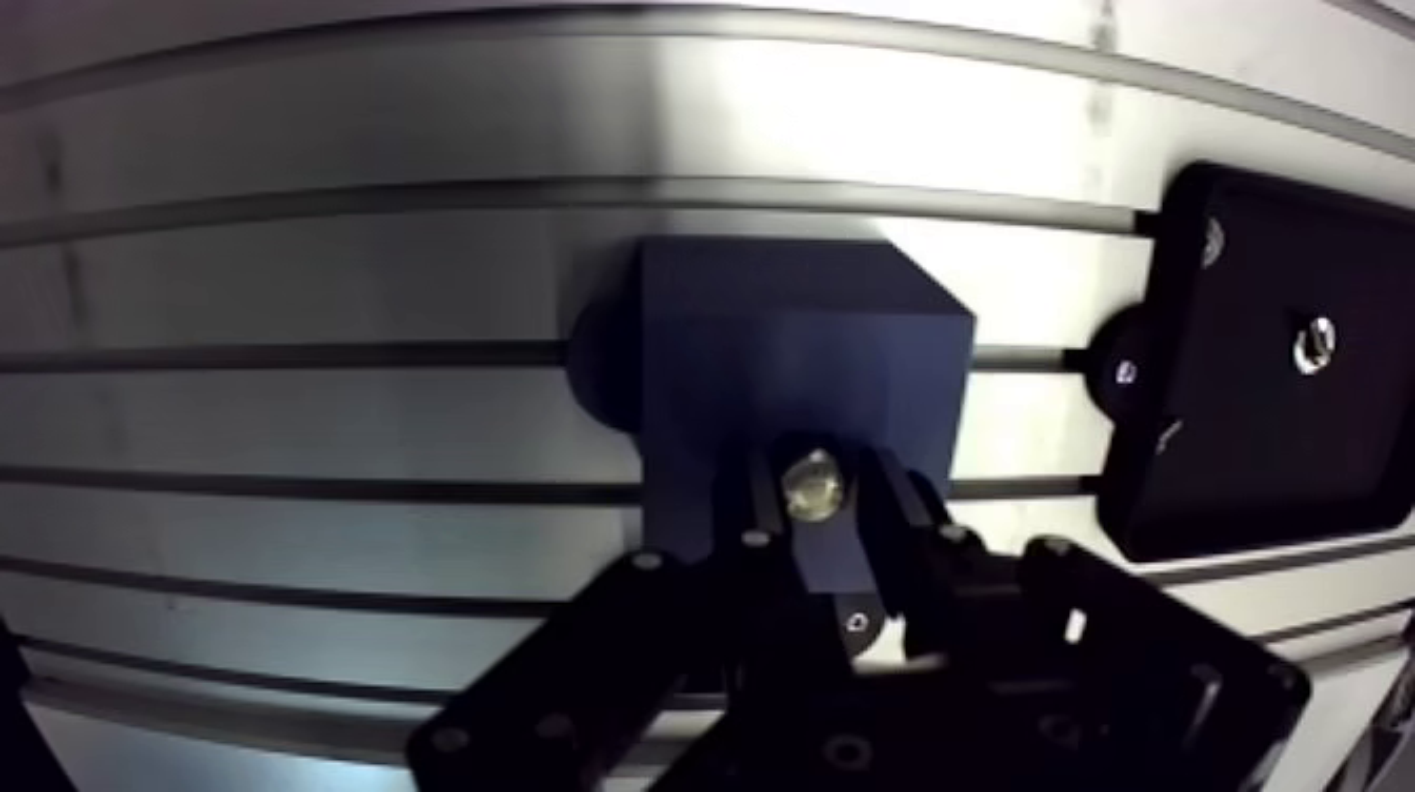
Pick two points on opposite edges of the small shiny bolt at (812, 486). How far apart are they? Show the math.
Real span ≈ 1.6 cm
Edges: (812, 451), (812, 521)
Span in pixels = 521 − 451 = 70 px
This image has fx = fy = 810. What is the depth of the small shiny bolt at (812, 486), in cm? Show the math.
Distance = focal length × real span / span in pixels = 810 × 1.6 / 70 = 18.5 cm
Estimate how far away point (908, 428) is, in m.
0.18
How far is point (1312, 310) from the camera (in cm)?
24.4
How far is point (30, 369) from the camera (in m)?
0.24
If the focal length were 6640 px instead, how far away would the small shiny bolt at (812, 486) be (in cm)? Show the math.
Distance = focal length × real span / span in pixels = 6640 × 1.6 / 70 = 151.8 cm
